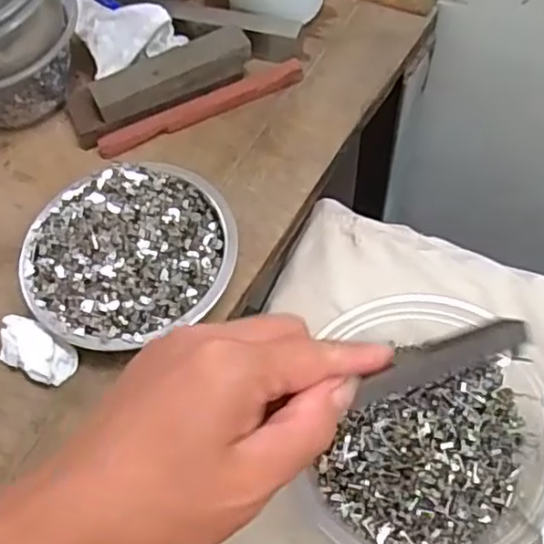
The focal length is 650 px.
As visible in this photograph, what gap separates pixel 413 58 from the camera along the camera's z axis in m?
0.494

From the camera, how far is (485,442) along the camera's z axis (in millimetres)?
329

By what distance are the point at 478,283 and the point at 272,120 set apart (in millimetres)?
172

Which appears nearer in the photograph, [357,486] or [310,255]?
[357,486]

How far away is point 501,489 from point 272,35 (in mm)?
334

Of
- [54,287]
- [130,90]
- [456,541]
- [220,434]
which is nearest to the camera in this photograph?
[220,434]

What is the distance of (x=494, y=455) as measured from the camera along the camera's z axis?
328 millimetres

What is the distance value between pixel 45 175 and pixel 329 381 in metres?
0.292

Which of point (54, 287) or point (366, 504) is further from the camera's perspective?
point (54, 287)

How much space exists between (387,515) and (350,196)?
1.473 ft

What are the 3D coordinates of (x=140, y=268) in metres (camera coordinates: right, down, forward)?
(-0.073, -0.002, 0.360)

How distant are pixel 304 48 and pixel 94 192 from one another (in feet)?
0.640

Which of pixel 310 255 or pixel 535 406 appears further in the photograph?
pixel 310 255

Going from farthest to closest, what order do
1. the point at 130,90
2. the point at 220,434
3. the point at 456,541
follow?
the point at 130,90 → the point at 456,541 → the point at 220,434

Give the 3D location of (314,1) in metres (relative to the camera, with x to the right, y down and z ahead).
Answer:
(0.031, -0.199, 0.492)

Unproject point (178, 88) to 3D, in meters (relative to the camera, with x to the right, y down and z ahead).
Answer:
(-0.063, -0.123, 0.441)

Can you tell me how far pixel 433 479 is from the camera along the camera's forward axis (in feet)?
1.039

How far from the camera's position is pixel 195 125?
45.0 centimetres

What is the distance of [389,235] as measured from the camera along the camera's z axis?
0.442 metres

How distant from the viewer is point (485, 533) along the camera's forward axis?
32.0 cm

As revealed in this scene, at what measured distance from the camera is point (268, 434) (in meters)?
0.211

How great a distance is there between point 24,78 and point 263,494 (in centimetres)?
33.2

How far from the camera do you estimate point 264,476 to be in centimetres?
20.5
